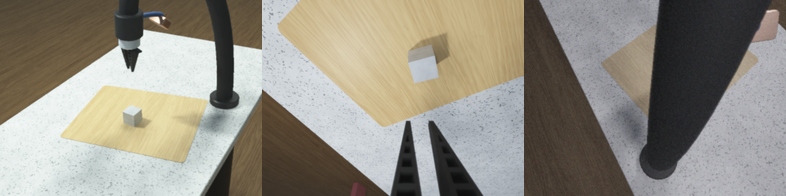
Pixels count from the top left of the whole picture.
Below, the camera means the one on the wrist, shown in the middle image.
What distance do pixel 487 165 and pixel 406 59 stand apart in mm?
474

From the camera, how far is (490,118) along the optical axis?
0.367 m

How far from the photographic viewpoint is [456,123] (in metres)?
0.389

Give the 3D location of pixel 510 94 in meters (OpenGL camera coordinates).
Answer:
(0.240, 0.007, -0.318)

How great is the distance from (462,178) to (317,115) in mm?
384

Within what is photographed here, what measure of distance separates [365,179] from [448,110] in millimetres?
2478

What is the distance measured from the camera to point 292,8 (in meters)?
0.236

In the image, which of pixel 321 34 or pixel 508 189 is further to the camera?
pixel 508 189

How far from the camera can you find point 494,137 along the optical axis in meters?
0.416

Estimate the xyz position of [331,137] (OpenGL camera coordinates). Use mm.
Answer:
(-184, -120, -466)

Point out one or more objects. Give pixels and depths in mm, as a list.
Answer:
- block (423, 64): 239 mm

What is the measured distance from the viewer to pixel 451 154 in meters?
0.112

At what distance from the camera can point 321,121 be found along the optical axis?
41.8cm

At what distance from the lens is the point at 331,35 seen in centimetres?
25.9

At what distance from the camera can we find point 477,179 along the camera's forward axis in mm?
595

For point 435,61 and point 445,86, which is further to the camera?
point 445,86

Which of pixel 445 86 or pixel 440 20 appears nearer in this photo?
pixel 440 20

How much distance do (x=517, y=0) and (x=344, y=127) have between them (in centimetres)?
43.2
